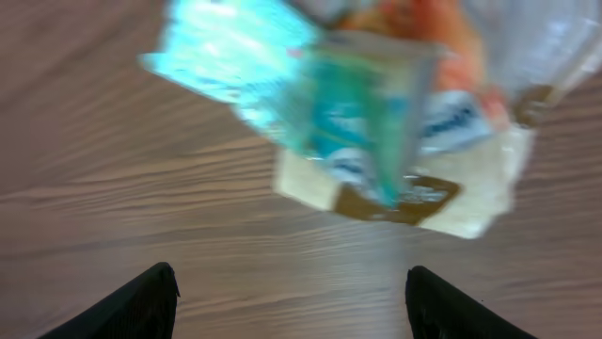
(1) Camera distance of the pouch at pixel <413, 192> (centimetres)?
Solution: 19.1
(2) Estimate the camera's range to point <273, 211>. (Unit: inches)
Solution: 10.0
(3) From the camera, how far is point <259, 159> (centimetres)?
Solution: 23.3
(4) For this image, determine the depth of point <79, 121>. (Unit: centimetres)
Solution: 25.0
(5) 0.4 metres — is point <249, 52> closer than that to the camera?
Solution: Yes
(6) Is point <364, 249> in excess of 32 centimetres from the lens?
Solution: No
